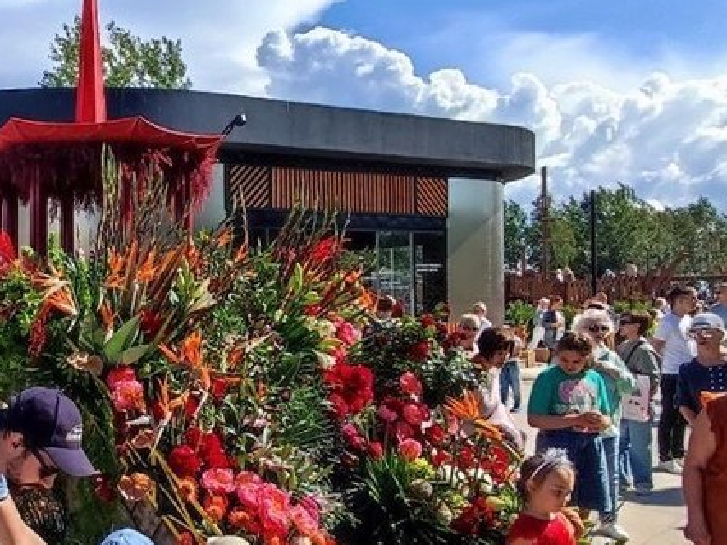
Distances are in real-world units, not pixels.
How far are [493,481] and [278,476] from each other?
156 centimetres

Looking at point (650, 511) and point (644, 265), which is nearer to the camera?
point (650, 511)

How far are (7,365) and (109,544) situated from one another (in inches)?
64.0

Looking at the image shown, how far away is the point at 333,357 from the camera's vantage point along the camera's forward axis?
4654 mm

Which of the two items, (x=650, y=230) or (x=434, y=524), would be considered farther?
(x=650, y=230)

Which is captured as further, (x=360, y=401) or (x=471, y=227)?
(x=471, y=227)

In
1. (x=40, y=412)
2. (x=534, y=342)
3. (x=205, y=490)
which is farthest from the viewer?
(x=534, y=342)

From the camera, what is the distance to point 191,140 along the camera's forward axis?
5917 mm

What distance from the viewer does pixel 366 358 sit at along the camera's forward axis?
507 centimetres

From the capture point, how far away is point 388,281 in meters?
17.8

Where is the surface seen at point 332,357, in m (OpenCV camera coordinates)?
(-0.18, 0.48, 4.63)

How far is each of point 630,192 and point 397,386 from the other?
182 ft

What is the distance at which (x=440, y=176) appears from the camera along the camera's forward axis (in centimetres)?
1872

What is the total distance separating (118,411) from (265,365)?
92cm

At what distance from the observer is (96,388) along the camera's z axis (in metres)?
3.71

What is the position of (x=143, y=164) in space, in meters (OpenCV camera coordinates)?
(-1.51, -0.74, 5.58)

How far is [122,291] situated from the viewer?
384 cm

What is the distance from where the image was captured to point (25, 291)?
151 inches

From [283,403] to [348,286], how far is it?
1.25 meters

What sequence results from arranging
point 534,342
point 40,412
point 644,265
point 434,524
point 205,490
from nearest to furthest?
point 40,412, point 205,490, point 434,524, point 534,342, point 644,265

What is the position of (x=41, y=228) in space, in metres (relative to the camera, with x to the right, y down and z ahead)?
(-2.33, -0.32, 5.81)

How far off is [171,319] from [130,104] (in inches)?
428

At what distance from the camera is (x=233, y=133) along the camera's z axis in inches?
588
